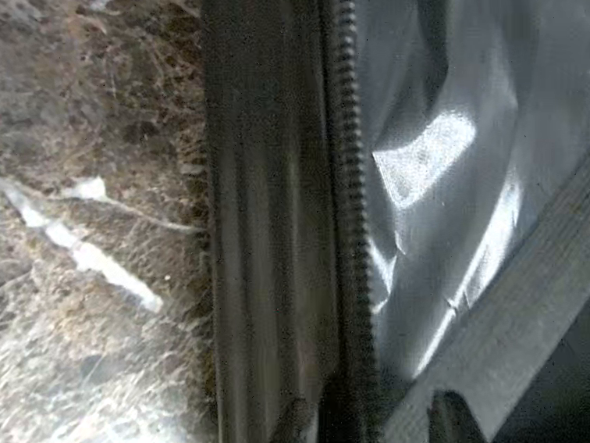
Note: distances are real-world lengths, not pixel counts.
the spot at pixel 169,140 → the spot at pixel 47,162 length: 34 millimeters.
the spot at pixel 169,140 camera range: 177 millimeters.
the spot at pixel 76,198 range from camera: 168 millimeters.
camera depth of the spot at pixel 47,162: 164 millimeters.
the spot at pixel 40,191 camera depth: 164 millimeters.
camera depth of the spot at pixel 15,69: 157 millimeters.
